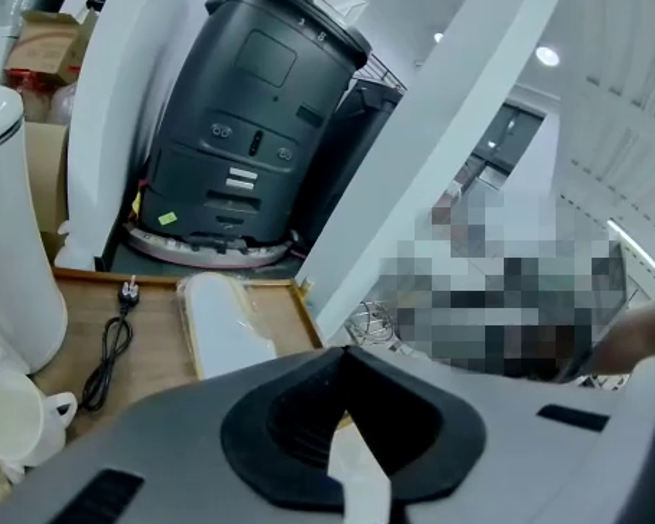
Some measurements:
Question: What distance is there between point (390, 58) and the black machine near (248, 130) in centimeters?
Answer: 627.0 cm

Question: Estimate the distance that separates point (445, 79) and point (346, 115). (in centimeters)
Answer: 57.0 cm

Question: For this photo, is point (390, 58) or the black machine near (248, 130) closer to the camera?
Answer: the black machine near (248, 130)

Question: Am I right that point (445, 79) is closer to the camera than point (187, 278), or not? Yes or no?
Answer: no

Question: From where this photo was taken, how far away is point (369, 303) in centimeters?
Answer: 133.4 cm

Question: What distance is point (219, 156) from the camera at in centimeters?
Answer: 60.3 cm

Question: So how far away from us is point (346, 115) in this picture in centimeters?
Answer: 95.6 cm

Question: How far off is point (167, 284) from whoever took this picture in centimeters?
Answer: 31.1 cm

